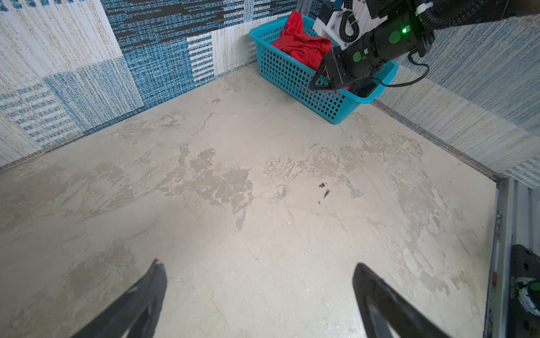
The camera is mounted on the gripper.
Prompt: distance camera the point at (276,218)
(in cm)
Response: around 34.0 centimetres

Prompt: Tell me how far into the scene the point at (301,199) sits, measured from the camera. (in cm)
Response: around 36.8 centimetres

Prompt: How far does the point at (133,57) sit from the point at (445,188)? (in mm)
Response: around 735 millimetres

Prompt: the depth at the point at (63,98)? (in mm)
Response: around 344 millimetres

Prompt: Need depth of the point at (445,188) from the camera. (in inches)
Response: around 17.1 inches

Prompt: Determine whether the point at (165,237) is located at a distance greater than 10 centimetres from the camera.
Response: yes

